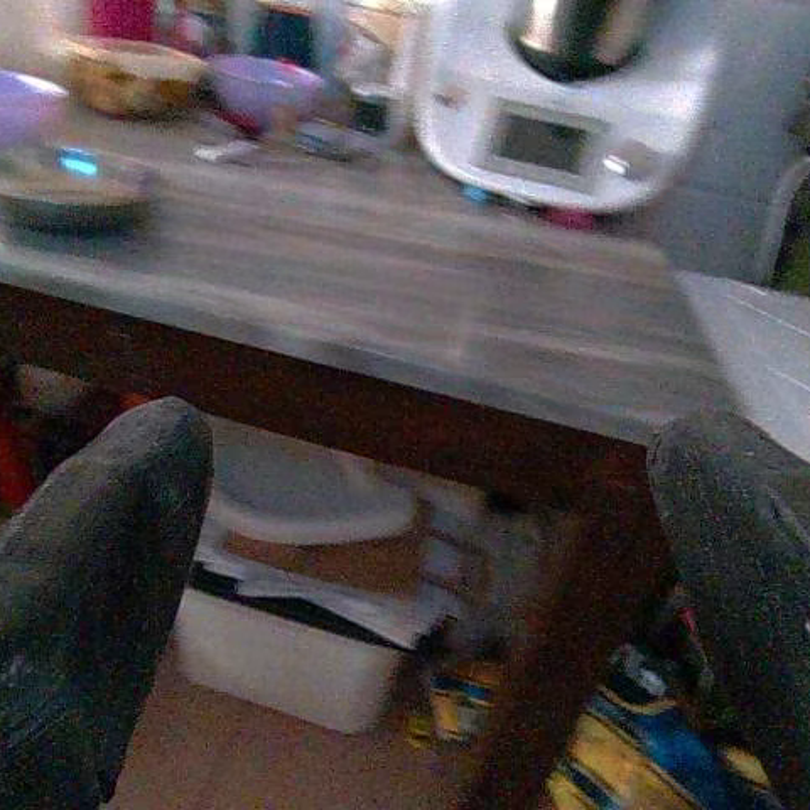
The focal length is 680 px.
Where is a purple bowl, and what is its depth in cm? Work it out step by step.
Pixel: (253, 85)
Edges: (213, 80), (314, 107)
Apparent size = sqrt((314 - 213)**2 + (107 - 80)**2) = 105 px
Real size ~ 11.9 cm
Distance from the camera = focal length * real size / apparent size = 680 * 11.9 / 105 = 77.1 cm
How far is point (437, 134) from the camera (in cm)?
68.2
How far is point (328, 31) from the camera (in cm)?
89.9
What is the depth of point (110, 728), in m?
0.068
